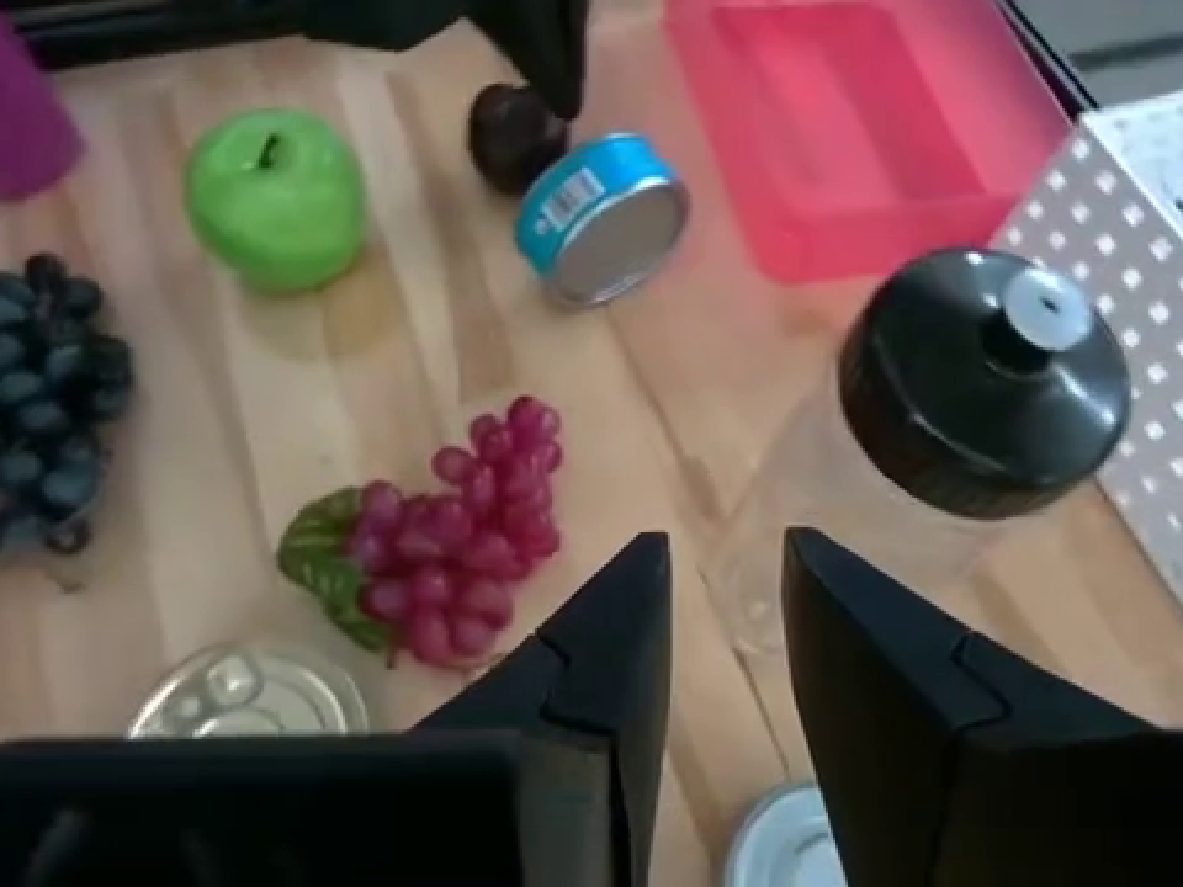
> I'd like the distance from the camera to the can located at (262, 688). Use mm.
Estimated at 288mm.
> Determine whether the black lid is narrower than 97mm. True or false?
true
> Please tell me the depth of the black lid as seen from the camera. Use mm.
I'd say 180mm.
